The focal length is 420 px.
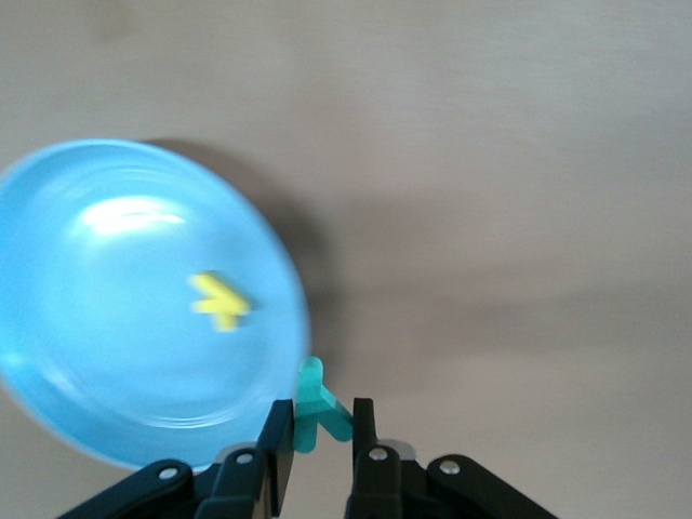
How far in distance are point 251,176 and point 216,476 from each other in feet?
0.50

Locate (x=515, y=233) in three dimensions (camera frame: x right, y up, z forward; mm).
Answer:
(85, 16, 214)

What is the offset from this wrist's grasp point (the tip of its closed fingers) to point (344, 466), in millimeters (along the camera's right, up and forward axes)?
(7, -67, 103)

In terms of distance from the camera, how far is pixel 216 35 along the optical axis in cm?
20.7

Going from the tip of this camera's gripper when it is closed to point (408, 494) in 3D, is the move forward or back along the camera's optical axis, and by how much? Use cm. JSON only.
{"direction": "back", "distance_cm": 5.8}

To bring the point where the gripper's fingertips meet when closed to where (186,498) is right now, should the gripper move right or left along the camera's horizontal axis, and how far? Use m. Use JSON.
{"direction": "left", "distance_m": 0.031}

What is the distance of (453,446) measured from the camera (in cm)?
25.2

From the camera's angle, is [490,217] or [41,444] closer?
[490,217]

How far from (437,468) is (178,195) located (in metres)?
0.18

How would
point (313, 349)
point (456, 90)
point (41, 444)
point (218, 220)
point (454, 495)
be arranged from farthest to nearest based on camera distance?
point (41, 444)
point (313, 349)
point (218, 220)
point (456, 90)
point (454, 495)

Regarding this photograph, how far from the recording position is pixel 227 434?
25.4 cm

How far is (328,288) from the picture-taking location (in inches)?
9.24

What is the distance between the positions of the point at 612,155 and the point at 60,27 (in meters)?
0.28

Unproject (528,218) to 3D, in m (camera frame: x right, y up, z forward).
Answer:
(0.090, 0.023, 0.211)

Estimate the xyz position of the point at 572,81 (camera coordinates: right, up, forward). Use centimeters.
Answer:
(10.3, 8.4, 19.2)

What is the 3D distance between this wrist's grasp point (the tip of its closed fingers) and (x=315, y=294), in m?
0.09

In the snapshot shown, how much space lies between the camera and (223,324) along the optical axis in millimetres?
239

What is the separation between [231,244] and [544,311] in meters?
0.17

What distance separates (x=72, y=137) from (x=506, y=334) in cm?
26.4

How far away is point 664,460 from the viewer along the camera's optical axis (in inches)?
9.33

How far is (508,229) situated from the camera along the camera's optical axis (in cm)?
21.4

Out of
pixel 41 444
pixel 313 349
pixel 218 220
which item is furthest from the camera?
pixel 41 444

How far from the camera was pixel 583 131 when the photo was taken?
197 mm

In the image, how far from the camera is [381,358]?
0.796ft

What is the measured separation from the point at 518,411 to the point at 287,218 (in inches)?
6.75

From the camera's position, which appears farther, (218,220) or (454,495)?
(218,220)
